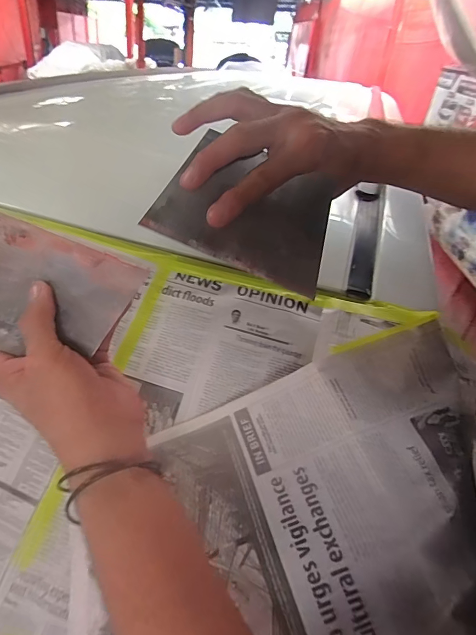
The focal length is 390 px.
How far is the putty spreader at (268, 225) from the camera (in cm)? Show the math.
Opposite edges: (142, 216), (316, 293)
Actual size ≈ 15.5 cm
Apparent size = √((316 - 142)² + (293 - 216)²) = 190 px
Depth = focal length × actual size / apparent size = 390 × 15.5 / 190 = 31.8 cm
